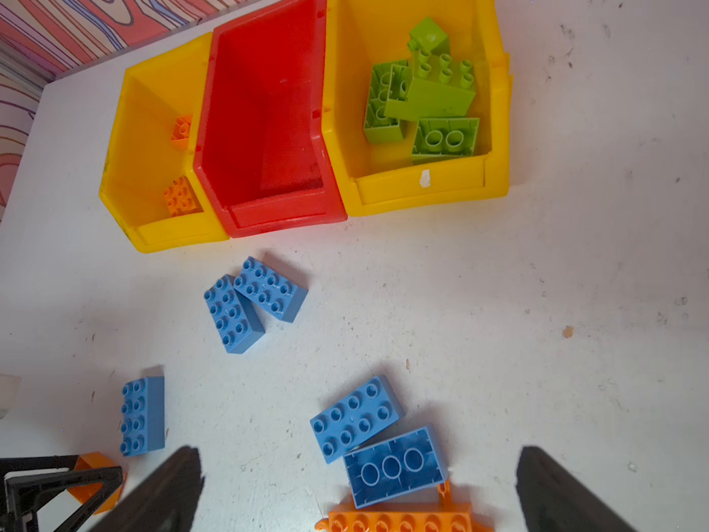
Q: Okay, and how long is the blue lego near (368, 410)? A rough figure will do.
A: roughly 7cm
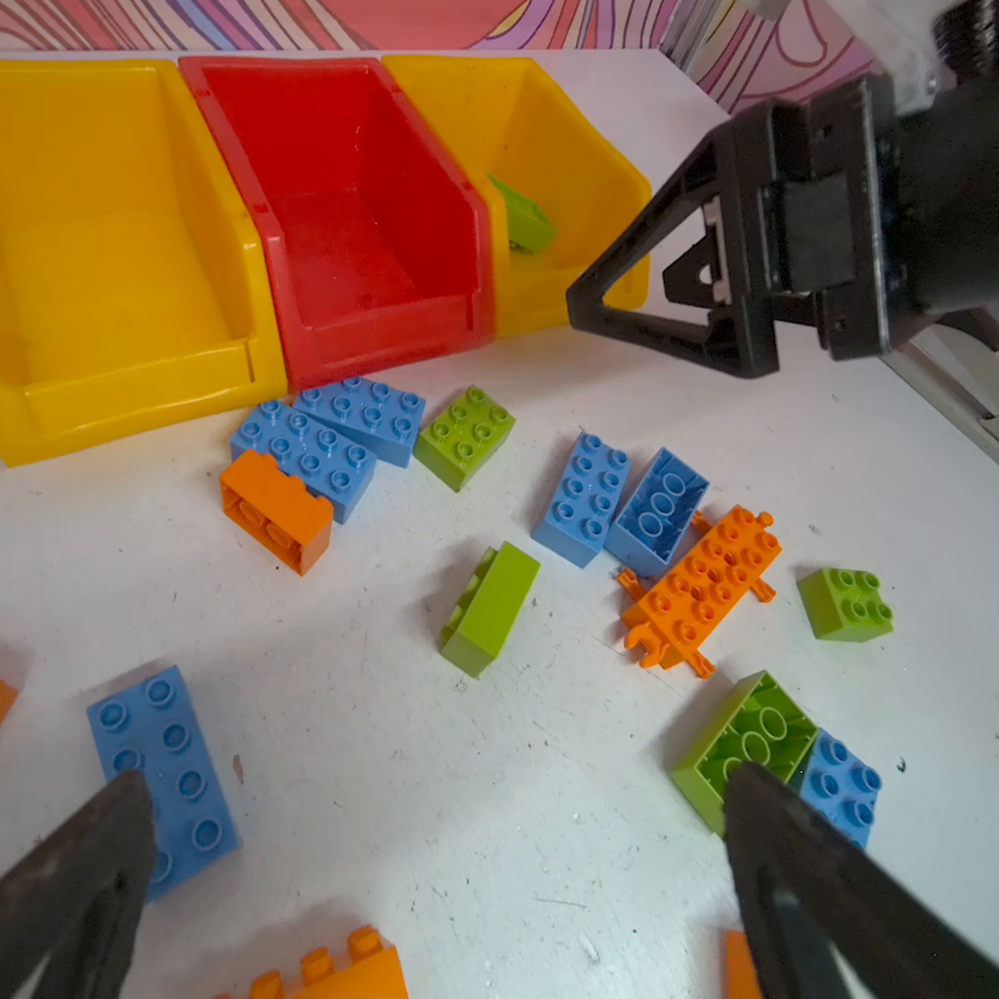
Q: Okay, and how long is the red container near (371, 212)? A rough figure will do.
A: roughly 19cm
